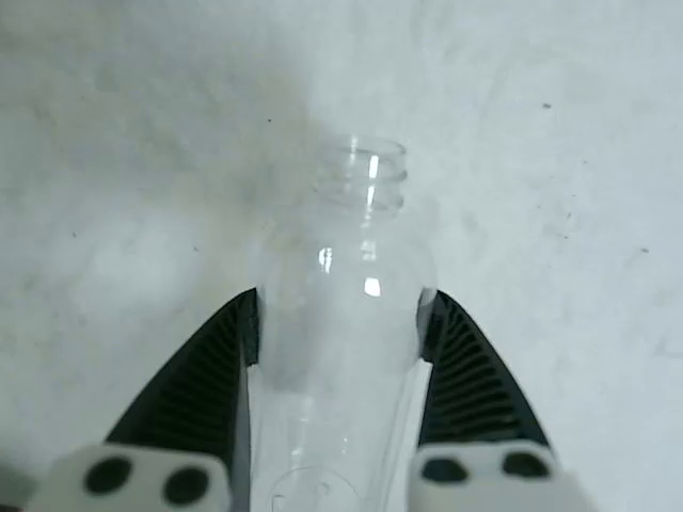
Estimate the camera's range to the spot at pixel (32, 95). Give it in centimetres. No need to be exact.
14 centimeters
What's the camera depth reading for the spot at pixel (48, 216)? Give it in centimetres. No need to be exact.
15 centimeters
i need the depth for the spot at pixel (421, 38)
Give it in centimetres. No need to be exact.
14 centimeters
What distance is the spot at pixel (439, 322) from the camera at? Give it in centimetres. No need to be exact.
13 centimeters
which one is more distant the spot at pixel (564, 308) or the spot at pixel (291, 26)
the spot at pixel (564, 308)
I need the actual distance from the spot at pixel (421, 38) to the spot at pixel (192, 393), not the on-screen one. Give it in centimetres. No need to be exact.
11 centimeters
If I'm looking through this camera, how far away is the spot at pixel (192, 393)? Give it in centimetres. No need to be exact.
9 centimeters
